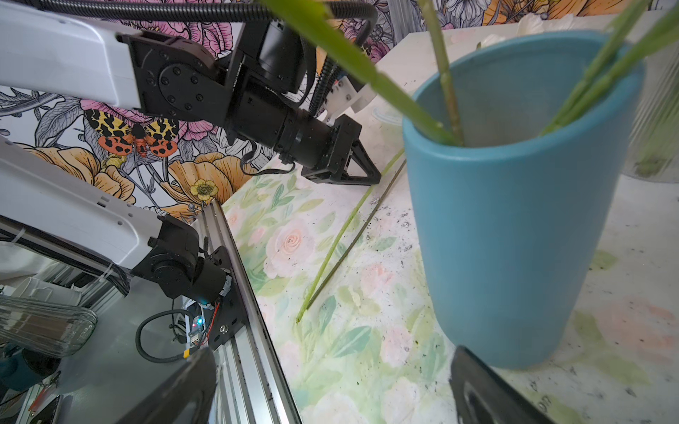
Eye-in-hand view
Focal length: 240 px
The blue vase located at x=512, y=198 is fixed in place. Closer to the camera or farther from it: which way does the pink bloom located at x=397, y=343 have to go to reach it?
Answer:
Closer.
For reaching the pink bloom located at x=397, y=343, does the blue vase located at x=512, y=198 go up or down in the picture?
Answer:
Down.
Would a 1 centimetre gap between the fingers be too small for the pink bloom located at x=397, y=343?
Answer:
Yes.
